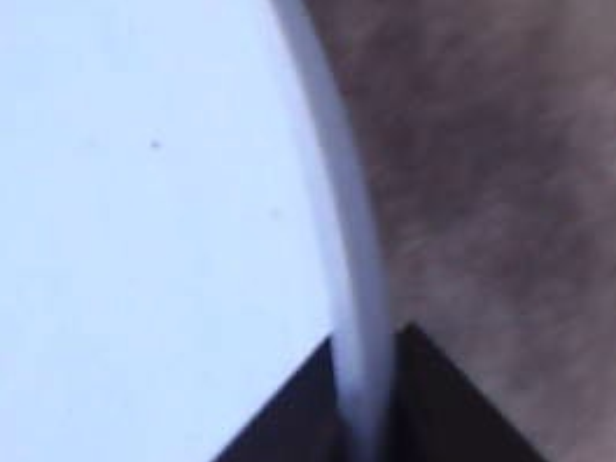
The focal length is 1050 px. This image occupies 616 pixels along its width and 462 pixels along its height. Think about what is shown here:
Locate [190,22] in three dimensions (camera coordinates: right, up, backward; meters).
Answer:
(-0.015, 0.027, -0.133)

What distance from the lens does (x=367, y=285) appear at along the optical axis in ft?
0.325

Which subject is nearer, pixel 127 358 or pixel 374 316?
pixel 374 316

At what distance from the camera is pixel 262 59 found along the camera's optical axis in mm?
93

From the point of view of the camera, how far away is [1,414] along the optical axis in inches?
7.34

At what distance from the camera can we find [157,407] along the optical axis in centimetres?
15.5

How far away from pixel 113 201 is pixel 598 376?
0.082m

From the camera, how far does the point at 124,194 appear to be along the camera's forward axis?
0.153 meters

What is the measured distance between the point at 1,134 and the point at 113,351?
0.135 feet

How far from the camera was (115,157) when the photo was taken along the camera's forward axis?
15.3 cm

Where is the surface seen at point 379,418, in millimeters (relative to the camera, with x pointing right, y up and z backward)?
(7, -18, -102)

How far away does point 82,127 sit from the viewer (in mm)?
158

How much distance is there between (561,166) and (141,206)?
2.74 inches

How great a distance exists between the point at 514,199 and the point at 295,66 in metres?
0.093

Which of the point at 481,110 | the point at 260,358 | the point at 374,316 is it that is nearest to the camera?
the point at 374,316

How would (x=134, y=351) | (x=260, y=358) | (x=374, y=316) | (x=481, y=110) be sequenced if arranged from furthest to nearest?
(x=481, y=110)
(x=134, y=351)
(x=260, y=358)
(x=374, y=316)

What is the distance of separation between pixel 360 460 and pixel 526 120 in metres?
0.092

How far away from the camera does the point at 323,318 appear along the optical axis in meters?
0.125

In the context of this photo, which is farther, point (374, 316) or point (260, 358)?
point (260, 358)

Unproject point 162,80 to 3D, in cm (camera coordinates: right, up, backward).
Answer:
(-2.0, 2.0, -14.1)

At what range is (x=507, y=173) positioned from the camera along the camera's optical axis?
7.06 inches
